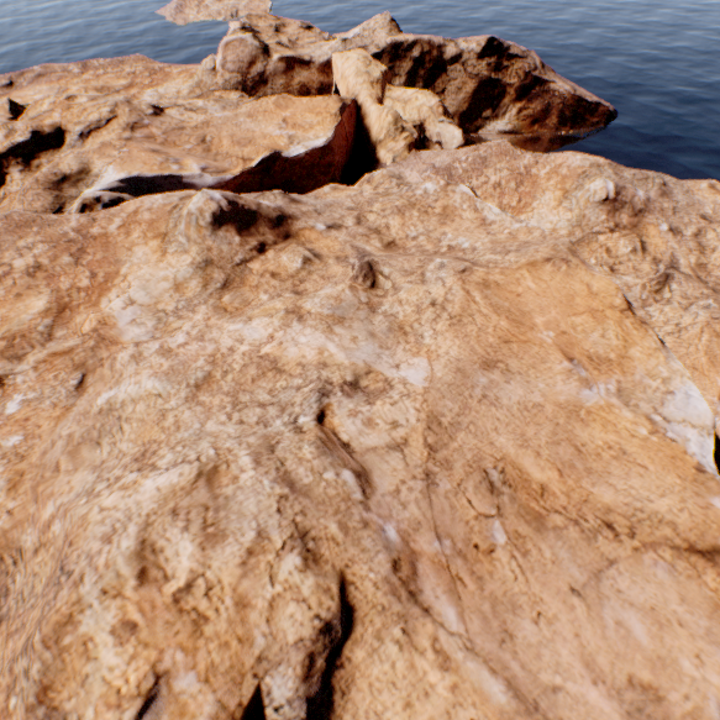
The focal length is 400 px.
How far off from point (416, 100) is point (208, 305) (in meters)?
35.4

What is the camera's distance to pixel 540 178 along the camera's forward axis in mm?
31015

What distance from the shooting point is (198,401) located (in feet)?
47.9

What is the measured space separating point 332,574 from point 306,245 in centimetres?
1731

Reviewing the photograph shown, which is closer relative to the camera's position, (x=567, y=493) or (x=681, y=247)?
(x=567, y=493)

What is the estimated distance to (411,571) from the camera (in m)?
10.5

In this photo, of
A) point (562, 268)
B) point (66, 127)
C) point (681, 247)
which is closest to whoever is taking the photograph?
point (562, 268)

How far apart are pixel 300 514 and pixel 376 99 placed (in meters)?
42.7

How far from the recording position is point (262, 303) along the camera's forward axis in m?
19.3

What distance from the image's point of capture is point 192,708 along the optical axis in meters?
8.66

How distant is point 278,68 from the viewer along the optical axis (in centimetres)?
4728

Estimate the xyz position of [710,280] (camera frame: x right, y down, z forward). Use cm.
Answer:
(2370, -534, 2590)

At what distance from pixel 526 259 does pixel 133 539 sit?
18.0 meters

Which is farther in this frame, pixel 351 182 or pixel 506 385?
pixel 351 182

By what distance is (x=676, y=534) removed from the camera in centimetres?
1131

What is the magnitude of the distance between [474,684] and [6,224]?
93.2ft

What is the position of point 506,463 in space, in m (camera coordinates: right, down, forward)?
(4.91, 3.45, 13.10)

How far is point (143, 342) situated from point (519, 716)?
59.3 feet

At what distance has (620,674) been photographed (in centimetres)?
913

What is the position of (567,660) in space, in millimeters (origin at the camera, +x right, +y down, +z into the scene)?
(4904, 7068, 9349)

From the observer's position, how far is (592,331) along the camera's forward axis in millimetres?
15703

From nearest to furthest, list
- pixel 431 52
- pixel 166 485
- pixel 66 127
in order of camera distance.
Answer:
pixel 166 485, pixel 66 127, pixel 431 52
